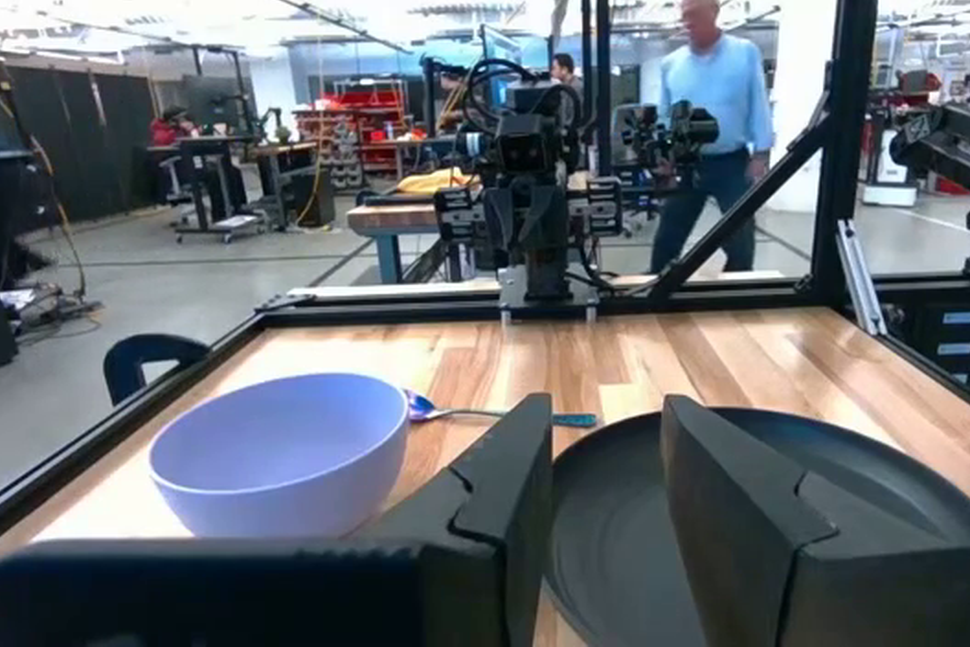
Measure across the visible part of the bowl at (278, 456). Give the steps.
Physical size: about 14.6 cm
Edges: (151, 459), (403, 452)
Size in pixels = sqrt((403 - 151)^2 + (459 - 452)^2) = 252 px
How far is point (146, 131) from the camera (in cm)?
491.4
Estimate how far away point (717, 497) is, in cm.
7.8
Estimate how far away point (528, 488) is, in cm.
7.3
